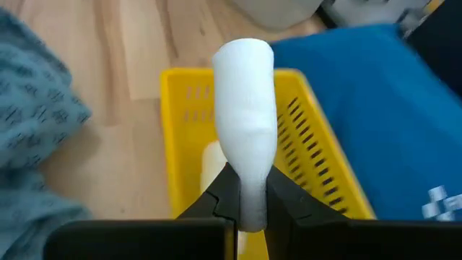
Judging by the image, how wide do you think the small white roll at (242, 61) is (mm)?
around 23 millimeters
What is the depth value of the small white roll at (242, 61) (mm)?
around 99 millimeters
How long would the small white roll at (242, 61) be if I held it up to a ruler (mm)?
around 79 millimeters
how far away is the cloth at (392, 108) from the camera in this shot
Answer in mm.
around 178 millimeters
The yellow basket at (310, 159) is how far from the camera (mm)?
around 175 millimeters
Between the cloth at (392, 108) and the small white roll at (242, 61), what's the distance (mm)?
around 145 millimeters
